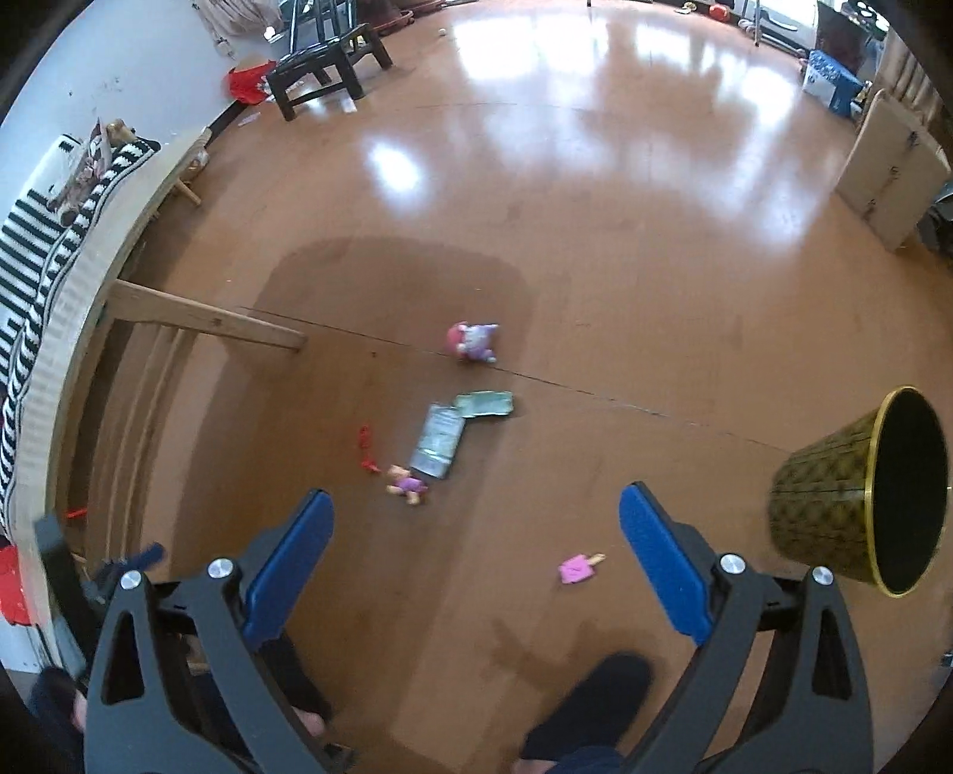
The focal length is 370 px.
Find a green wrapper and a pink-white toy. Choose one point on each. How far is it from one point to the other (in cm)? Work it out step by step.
Green wrapper: pixel (484, 403), depth ≈ 53.8 cm
Pink-white toy: pixel (472, 343), depth ≈ 55.1 cm
Gap across the image ≈ 9.3 cm
Depth gap = 55.1 - 53.8 = 1.3 cm
Distance = sqrt(gap across the image^2 + depth gap^2) = sqrt(9.3^2 + 1.3^2) = 9.4 cm
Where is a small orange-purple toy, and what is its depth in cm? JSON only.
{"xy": [407, 484], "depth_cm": 52.1}
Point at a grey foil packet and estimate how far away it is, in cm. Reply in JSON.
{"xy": [439, 439], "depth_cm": 54.1}
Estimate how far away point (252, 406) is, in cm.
65.0
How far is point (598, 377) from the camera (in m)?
0.531
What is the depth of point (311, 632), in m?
0.488
